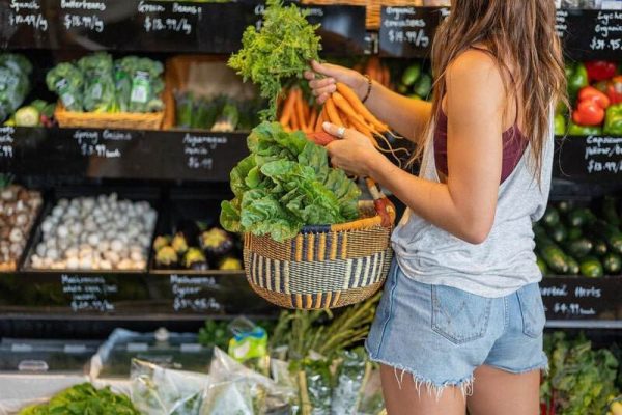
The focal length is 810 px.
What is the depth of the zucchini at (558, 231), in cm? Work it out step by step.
Opposite edges: (560, 223), (560, 242)
Real size ≈ 7.7 cm
Size in pixels = 242 − 223 = 19 px
Depth = focal length × real size / size in pixels = 810 × 7.7 / 19 = 328.3 cm
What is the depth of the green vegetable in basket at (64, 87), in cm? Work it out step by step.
Opposite edges: (68, 61), (68, 110)
Real size ≈ 16.9 cm
Size in pixels = 110 − 61 = 49 px
Depth = focal length × real size / size in pixels = 810 × 16.9 / 49 = 279.4 cm
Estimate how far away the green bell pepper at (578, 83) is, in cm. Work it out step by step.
Opposite edges: (569, 62), (572, 107)
Real size ≈ 16.7 cm
Size in pixels = √((572 − 569)² + (107 − 62)²) = 45 px
Depth = focal length × real size / size in pixels = 810 × 16.7 / 45 = 300.6 cm
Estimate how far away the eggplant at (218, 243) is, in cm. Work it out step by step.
Opposite edges: (199, 241), (233, 241)
Real size ≈ 13.1 cm
Size in pixels = 233 − 199 = 34 px
Depth = focal length × real size / size in pixels = 810 × 13.1 / 34 = 312.1 cm
